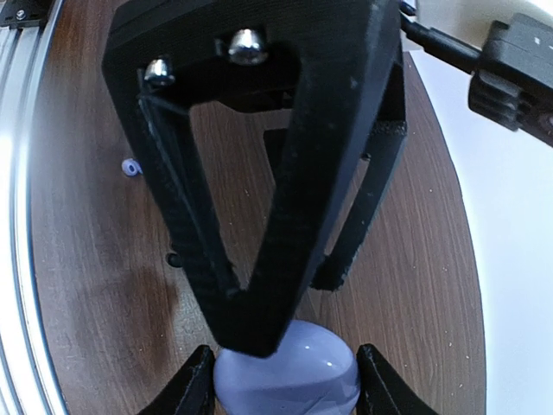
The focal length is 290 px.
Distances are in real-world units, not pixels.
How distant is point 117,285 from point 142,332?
45mm

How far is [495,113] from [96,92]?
0.318 meters

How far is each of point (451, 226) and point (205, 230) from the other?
0.547 meters

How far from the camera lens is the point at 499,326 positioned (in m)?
0.484

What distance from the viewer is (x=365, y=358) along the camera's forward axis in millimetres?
83

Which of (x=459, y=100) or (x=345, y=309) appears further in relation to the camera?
(x=459, y=100)

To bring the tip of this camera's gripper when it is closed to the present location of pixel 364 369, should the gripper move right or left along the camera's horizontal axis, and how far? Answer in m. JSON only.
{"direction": "right", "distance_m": 0.025}

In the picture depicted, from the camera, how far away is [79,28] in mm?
241

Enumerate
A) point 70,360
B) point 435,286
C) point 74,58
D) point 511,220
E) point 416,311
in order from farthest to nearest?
point 511,220 → point 435,286 → point 416,311 → point 74,58 → point 70,360

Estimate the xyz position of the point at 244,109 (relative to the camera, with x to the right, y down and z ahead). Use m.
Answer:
(-0.016, -0.041, 0.121)

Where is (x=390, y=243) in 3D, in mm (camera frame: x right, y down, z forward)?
(155, 53, 391)

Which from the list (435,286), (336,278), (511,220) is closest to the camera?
(336,278)

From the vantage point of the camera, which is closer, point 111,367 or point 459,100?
point 111,367

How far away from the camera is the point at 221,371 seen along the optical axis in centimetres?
7.8

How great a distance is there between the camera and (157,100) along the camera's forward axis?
0.063 metres

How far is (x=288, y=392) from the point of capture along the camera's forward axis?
0.075m

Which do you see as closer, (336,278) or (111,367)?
(336,278)

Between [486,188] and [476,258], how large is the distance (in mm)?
150

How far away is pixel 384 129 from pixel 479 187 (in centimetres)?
55.7

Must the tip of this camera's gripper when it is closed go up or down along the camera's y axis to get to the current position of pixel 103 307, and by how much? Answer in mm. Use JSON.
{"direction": "down", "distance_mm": 31}

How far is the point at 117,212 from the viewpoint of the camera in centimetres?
23.2

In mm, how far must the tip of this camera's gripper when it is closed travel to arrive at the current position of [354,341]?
268

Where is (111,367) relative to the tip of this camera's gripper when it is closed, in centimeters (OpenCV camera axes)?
(-14.6, 8.3, 10.2)

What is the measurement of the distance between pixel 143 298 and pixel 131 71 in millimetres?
219

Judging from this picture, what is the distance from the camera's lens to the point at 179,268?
0.814 ft

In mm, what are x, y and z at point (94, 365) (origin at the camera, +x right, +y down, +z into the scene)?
(-157, 135, 187)

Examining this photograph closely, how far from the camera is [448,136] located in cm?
57.5
